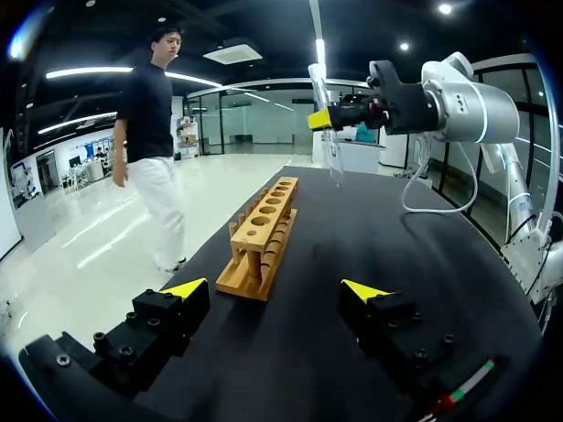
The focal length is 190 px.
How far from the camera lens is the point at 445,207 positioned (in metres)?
0.482

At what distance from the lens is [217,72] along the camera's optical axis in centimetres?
412.5

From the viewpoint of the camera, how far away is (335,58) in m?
3.329

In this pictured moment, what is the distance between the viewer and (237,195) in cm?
304.8

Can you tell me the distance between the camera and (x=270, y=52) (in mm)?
3278

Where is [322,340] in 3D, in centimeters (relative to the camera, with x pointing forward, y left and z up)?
(16.2, -4.2, -13.4)

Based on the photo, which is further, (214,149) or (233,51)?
(214,149)

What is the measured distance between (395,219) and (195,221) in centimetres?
226.9

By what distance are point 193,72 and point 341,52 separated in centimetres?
373.0

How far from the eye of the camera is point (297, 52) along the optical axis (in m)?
3.249

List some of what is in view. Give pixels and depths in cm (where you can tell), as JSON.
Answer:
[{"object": "wooden rack", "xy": [259, 232], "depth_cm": 21.2}, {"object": "test tube", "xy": [331, 146]}]

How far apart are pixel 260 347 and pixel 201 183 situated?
388.8cm

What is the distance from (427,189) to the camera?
2.184ft

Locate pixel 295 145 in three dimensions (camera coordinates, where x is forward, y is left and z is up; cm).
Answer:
(601.9, -44.5, 214.5)

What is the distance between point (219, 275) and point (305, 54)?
4.825 m

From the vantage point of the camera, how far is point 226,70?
4119 millimetres

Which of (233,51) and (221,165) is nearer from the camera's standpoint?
(233,51)

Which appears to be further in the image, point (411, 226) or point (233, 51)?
point (233, 51)
